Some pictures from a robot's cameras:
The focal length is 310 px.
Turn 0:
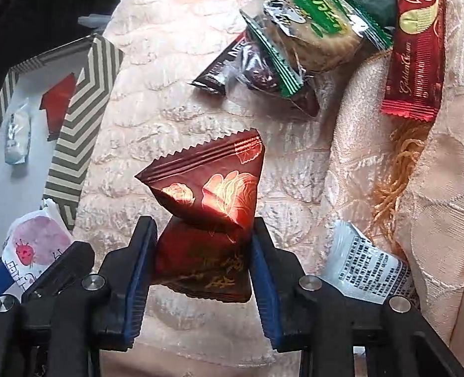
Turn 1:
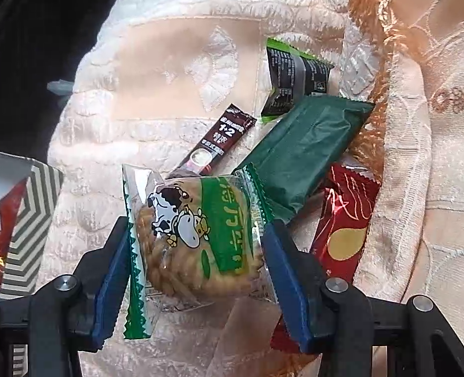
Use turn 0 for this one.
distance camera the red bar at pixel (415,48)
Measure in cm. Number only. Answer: 12.3
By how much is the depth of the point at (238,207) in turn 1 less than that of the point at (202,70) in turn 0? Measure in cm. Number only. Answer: 8.4
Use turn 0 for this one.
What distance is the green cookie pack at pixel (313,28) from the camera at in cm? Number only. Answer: 13.4
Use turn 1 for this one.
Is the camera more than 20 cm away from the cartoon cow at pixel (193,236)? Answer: no
